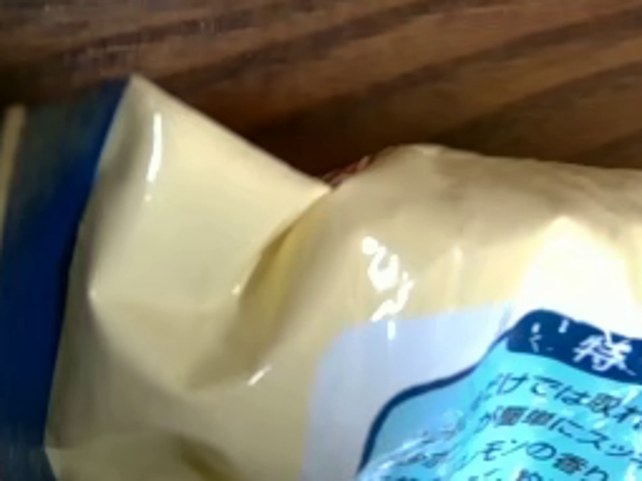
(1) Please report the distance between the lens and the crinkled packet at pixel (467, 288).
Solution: 67 mm
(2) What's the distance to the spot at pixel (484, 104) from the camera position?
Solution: 90 mm
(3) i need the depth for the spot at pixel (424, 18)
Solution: 80 mm
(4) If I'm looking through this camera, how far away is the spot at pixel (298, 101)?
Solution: 76 mm
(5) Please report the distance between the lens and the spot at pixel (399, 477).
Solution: 74 mm
